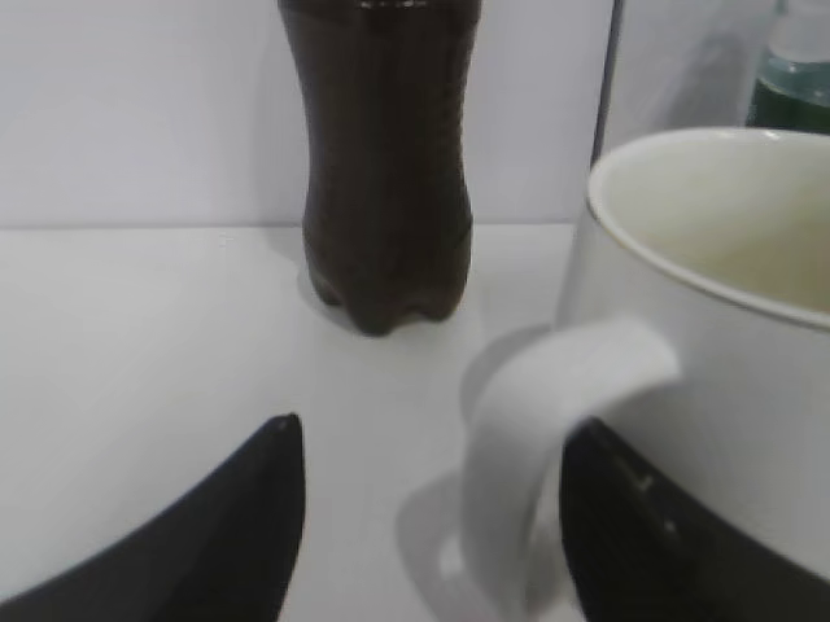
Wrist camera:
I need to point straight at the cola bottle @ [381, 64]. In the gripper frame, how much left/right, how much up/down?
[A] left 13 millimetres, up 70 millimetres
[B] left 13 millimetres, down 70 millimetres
A
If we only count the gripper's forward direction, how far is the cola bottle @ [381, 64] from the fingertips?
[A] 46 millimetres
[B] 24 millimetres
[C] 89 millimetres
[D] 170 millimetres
C
